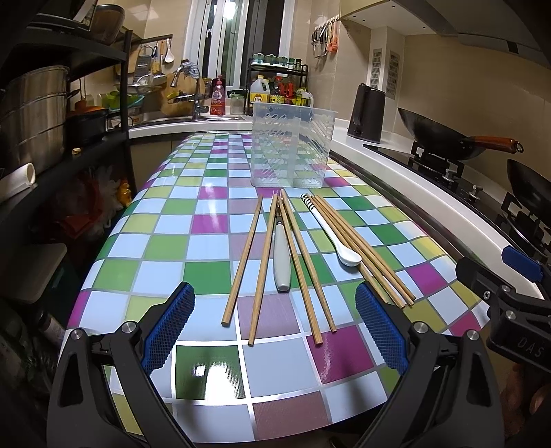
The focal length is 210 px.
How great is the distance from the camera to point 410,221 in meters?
0.323

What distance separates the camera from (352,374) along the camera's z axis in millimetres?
122

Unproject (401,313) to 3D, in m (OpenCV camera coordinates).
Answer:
(0.056, 0.040, 0.077)

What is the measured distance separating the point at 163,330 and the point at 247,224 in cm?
21.3

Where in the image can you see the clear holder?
(291, 146)

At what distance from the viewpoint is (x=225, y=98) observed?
4.144 feet

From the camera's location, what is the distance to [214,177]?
0.407m

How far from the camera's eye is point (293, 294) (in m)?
0.189

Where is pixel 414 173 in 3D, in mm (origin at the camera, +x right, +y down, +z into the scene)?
(347, -127, 441)

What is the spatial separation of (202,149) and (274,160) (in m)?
0.328

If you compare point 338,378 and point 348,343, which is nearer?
point 338,378

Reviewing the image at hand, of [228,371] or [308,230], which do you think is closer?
[228,371]

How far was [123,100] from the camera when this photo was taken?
2.013 ft

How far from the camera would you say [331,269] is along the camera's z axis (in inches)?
8.73

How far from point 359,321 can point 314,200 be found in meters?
0.226

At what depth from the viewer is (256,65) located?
42.40 inches

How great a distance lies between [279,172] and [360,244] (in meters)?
0.201

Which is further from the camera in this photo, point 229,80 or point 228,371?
point 229,80
